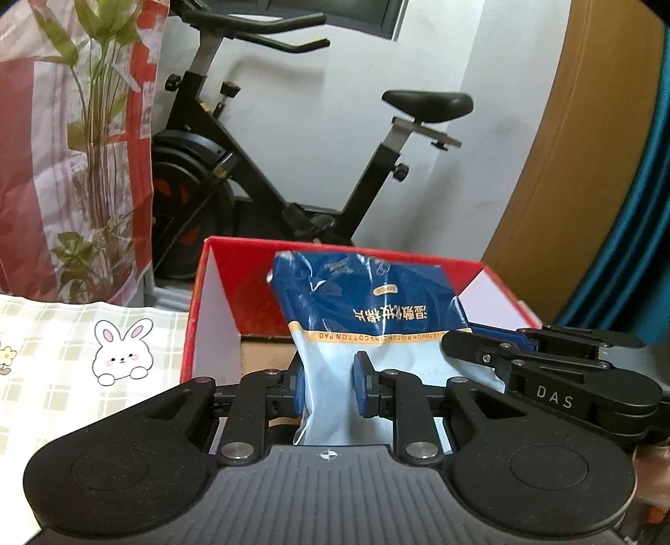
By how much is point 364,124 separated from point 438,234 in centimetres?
47.1

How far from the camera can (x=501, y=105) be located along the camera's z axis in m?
0.692

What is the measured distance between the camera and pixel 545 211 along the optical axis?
0.539 meters

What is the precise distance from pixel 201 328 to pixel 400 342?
0.126 meters

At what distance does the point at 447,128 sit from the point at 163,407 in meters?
1.202

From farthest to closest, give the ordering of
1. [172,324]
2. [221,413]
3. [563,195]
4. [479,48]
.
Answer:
[479,48] > [563,195] > [172,324] > [221,413]

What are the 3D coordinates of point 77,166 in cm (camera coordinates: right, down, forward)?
(-48.0, -22.5, 41.6)

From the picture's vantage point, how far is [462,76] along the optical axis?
34.45 inches

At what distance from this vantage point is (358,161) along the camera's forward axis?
3.562 feet

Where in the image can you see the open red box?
[209,293]

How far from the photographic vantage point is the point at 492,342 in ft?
0.551

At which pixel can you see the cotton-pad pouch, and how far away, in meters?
(359,318), 0.175 meters

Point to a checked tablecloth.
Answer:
(55, 348)

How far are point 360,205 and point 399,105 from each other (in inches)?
12.28

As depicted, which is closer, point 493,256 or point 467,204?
point 493,256

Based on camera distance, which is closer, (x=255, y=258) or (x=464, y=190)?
(x=255, y=258)

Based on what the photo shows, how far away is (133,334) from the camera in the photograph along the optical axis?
30.0 centimetres

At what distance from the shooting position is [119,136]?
1.696ft

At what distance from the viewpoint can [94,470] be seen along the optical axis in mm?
42

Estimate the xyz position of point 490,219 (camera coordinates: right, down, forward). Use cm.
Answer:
(41.4, -16.7, 72.0)
